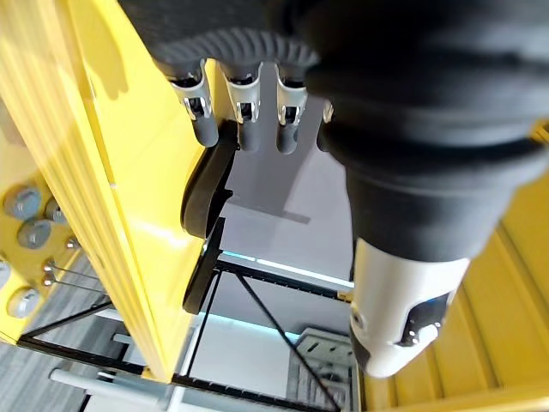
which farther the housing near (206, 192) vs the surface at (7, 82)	The housing near (206, 192).
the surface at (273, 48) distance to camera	6.9 centimeters.
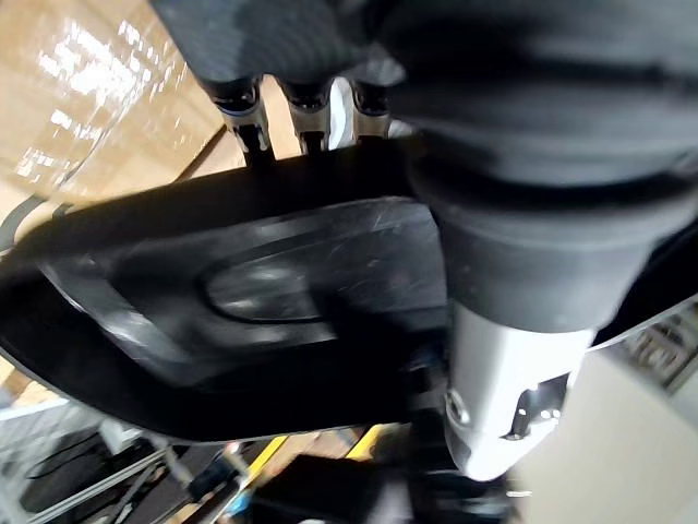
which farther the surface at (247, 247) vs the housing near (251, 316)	The housing near (251, 316).
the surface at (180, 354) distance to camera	16.2 centimeters.
